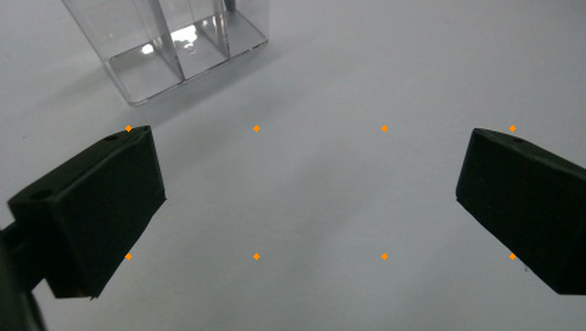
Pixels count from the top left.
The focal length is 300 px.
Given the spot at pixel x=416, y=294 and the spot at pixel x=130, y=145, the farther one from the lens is the spot at pixel x=416, y=294.
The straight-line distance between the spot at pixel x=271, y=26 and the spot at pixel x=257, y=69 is 55 millimeters.
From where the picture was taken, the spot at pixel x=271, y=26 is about 272 millimeters away.
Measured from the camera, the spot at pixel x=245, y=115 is 222 millimeters away.
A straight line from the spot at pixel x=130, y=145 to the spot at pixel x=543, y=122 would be 293 millimeters long.
